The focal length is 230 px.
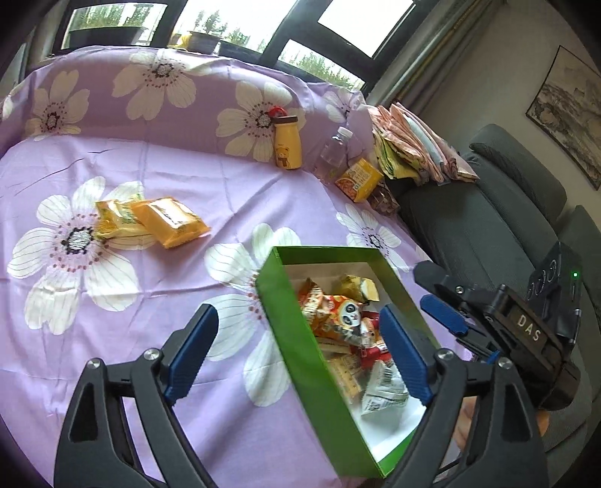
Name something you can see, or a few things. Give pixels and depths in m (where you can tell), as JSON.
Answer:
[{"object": "purple flowered sheet", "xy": [112, 357]}, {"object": "green box", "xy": [301, 338], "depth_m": 0.207}]

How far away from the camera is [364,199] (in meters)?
0.669

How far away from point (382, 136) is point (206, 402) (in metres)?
0.803

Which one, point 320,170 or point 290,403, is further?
point 320,170

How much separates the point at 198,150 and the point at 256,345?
1.393 feet

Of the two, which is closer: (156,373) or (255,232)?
(156,373)

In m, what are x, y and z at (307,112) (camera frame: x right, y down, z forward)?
(0.018, -0.365, 0.558)

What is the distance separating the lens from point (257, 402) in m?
0.187

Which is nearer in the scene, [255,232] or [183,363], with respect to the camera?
[183,363]

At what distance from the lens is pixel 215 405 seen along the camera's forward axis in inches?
6.57

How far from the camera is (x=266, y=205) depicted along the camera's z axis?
0.413m

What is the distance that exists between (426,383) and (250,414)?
0.185 meters

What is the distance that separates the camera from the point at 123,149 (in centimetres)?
32.7

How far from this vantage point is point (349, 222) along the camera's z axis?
538 millimetres

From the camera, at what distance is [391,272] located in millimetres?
346

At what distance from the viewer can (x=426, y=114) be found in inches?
43.80

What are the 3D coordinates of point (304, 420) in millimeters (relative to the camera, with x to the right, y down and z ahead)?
(3, 184, 192)

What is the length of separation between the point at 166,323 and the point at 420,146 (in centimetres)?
82.7
